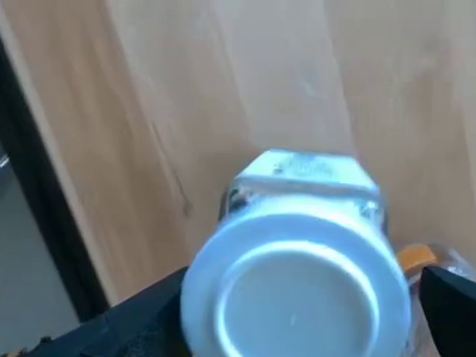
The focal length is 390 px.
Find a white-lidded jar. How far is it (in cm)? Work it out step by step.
Pixel: (294, 302)
Edges: (186, 273), (410, 291)
Size in pixels = sqrt((410 - 186)**2 + (291 - 273)**2) = 225 px
Physical size ~ 4.5 cm
Distance from the camera = focal length * physical size / size in pixels = 390 * 4.5 / 225 = 7.8 cm
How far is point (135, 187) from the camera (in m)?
0.18
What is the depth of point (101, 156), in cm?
18.1
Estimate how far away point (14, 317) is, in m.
1.01
